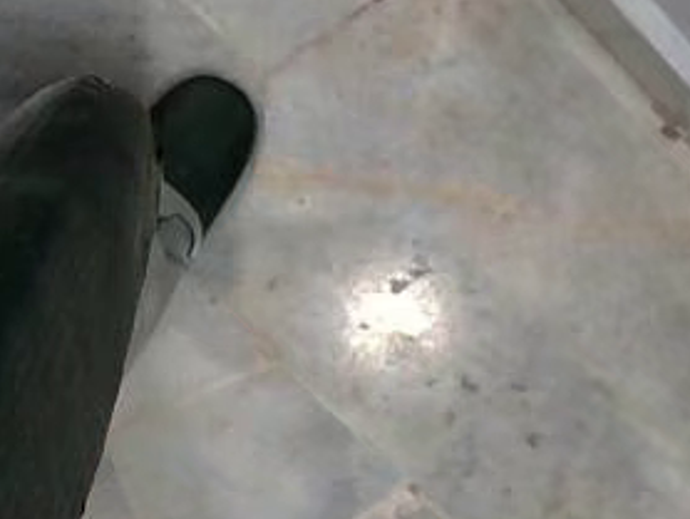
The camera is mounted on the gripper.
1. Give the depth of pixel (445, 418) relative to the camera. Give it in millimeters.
673 millimeters
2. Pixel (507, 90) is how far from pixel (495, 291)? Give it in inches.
5.2 inches
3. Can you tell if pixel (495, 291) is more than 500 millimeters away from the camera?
yes
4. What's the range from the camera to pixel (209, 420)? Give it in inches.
26.1 inches
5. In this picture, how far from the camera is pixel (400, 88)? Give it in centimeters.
62.3 centimeters
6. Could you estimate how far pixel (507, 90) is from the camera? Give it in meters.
0.626 meters
